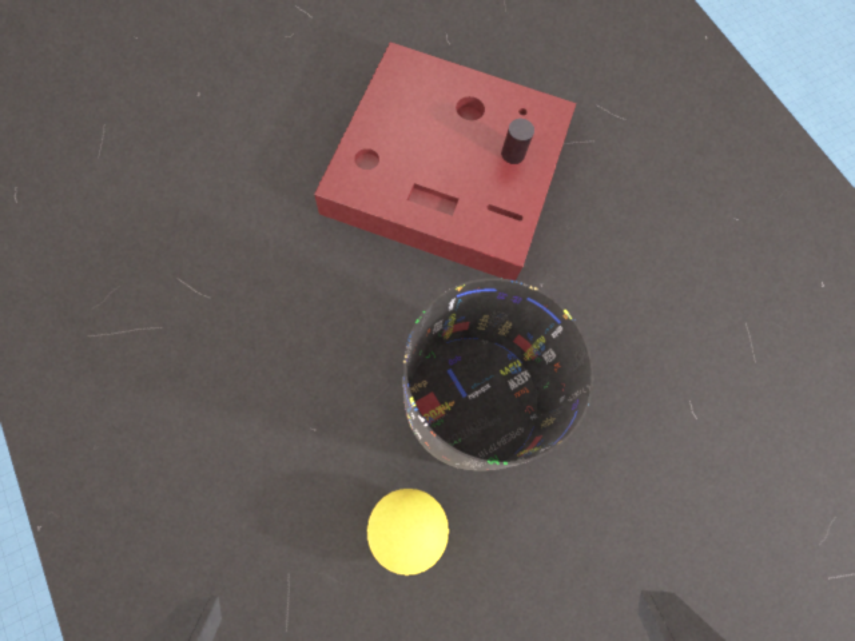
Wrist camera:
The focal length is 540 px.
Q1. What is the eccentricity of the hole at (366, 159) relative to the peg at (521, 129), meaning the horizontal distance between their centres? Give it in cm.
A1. 9.8 cm

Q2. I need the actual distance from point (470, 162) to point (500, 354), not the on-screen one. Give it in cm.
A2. 13.0 cm

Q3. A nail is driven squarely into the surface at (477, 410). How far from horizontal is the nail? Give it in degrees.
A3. 90°

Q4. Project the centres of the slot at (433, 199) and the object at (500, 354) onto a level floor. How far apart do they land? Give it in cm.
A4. 13.0 cm

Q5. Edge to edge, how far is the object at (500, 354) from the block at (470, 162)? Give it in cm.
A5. 4.3 cm

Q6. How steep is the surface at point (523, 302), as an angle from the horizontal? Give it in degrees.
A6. 90°

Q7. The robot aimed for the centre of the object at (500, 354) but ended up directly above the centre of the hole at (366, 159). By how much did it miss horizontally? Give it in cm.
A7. 17.1 cm

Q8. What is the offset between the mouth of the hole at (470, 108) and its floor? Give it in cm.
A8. 1.1 cm

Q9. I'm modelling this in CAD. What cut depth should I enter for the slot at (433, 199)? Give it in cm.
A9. 0.6 cm

